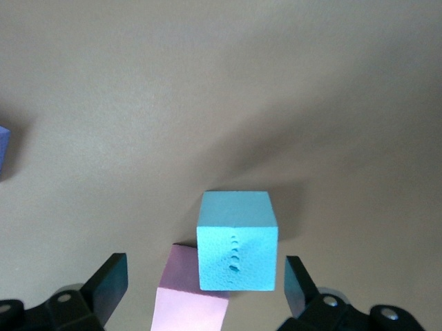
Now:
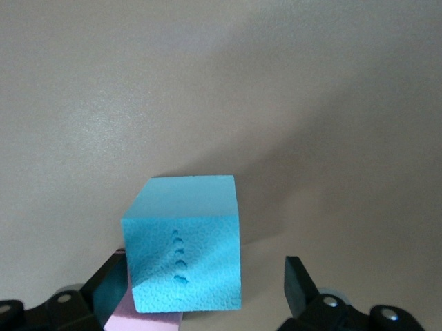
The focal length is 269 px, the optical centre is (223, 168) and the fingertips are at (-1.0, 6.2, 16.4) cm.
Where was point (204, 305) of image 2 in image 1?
[248, 287]
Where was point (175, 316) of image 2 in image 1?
[225, 293]
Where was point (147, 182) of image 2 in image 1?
[203, 195]
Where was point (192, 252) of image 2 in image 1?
[244, 250]
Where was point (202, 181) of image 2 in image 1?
[245, 196]
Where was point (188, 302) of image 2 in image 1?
[237, 284]
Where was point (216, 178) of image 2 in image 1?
[255, 194]
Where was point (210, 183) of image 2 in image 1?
[251, 198]
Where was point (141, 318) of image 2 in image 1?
[202, 294]
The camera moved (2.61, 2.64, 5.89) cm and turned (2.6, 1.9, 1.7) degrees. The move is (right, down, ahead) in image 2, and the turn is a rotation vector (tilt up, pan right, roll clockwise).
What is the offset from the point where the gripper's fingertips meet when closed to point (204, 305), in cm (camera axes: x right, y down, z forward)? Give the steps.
Same point in image 1: (248, 287)
Lens distortion: small
Without the rotation = (248, 287) rotated by (-2.6, -1.9, -1.7) degrees = (243, 301)
Disparity in x = 243 - 204 = 39 px
Pixels from centre = 243 - 223 = 20 px
Depth = (focal length · move right - pixels from centre · move ahead) / disparity = (269 · 2.61 - 20 · 5.89) / 39 = (702.09 - 117.8) / 39 = 584.29 / 39 = 15.0 cm
Right of the camera ≈ -1.0 cm
Down from the camera ≈ 7.8 cm
From the fingertips = (right, down, depth) - fingertips = (-1.0, 7.8, 15.0) - (-1.0, 6.2, 16.4) = (0.0, 1.6, -1.4) cm
Would closing now pinch that exact spot? maybe
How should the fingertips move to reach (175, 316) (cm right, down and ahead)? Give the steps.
Same point in image 1: (225, 293)
Lens distortion: small
Without the rotation = (225, 293) rotated by (-2.6, -1.9, -1.7) degrees = (220, 308)
Disparity in x = 220 - 175 = 45 px
Pixels from centre = 220 - 223 = -3 px
Depth = (focal length · move right - pixels from centre · move ahead) / disparity = (269 · 2.61 - (-3) · 5.89) / 45 = (702.09 - (-17.67)) / 45 = 719.76 / 45 = 16.0 cm
Right of the camera = (x - centre x) · depth / focal length = (175 - 223) · 16.0 / 269 = -2.9 cm
Down from the camera = (y - centre y) · depth / focal length = (316 - 168) · 16.0 / 269 = 8.8 cm
From the fingertips = (right, down, depth) - fingertips = (-2.9, 8.8, 16.0) - (-1.0, 6.2, 16.4) = (-1.9, 2.6, -0.4) cm
Would closing now pinch that exact spot? no
